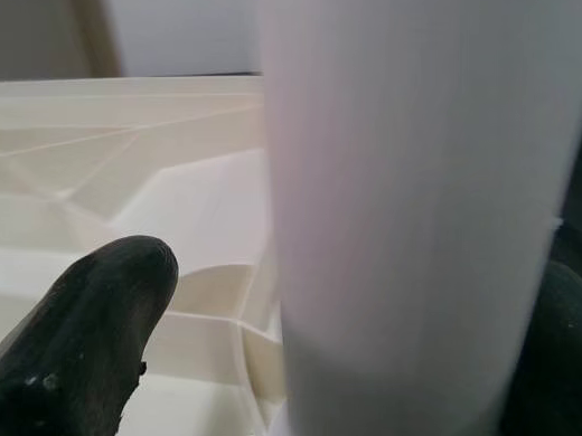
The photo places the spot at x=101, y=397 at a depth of 65 millimetres.
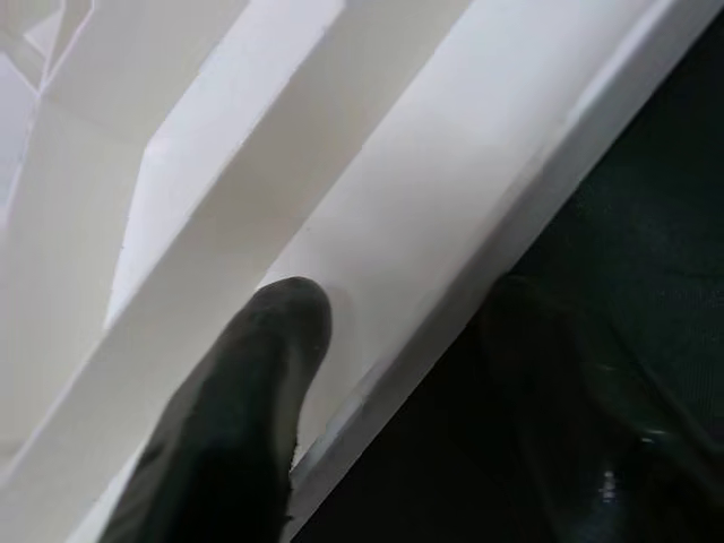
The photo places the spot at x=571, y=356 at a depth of 66 millimetres.
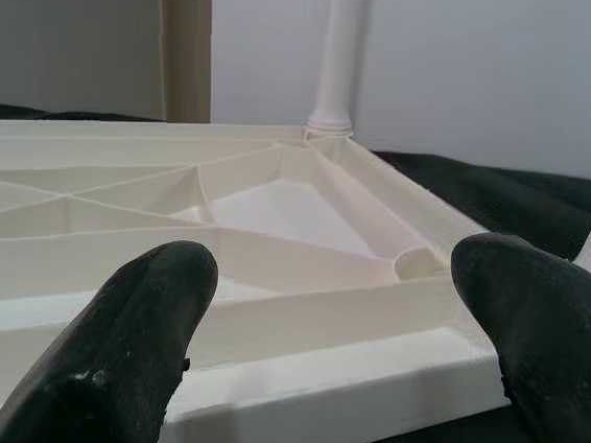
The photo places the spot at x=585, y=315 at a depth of 64 millimetres.
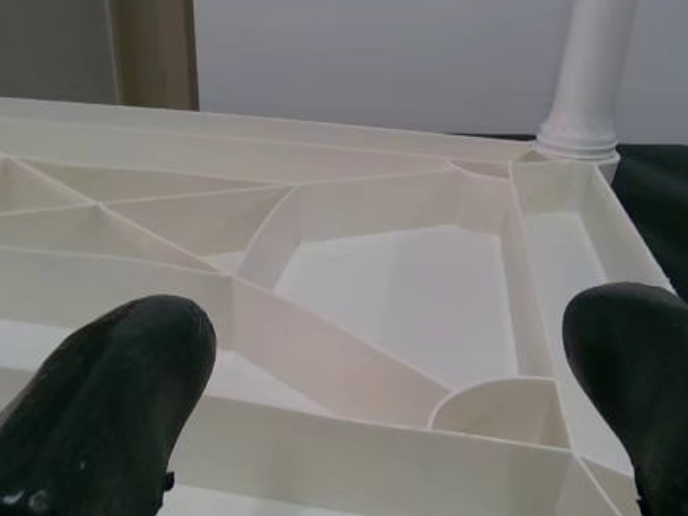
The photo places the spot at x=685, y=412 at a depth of 72 millimetres.
